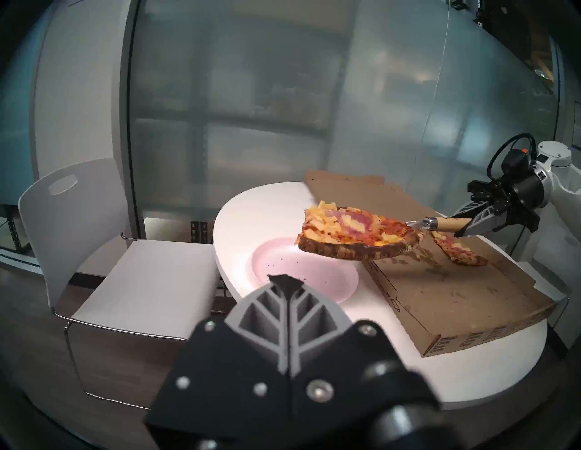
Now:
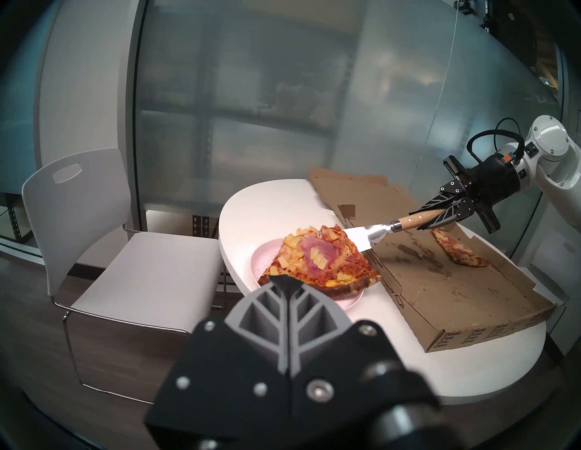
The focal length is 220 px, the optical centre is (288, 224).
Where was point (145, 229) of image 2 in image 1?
[144, 236]
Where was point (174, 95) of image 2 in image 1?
[168, 101]
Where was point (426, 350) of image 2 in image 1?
[422, 355]
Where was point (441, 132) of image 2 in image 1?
[437, 130]
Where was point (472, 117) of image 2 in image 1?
[468, 114]
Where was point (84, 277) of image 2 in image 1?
[85, 286]
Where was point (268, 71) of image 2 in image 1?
[261, 75]
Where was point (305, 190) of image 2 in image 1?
[301, 193]
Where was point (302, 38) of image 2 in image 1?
[294, 40]
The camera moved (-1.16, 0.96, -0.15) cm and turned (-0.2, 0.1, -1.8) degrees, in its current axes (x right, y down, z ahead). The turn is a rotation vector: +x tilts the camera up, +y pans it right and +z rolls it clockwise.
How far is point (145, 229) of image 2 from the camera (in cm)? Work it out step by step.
In image 1: (144, 236)
Lens distortion: too large to triangulate
Depth by eye: about 111.0 cm
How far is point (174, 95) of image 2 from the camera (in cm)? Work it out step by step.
In image 1: (168, 101)
Lens distortion: too large to triangulate
Depth by eye: about 83.7 cm
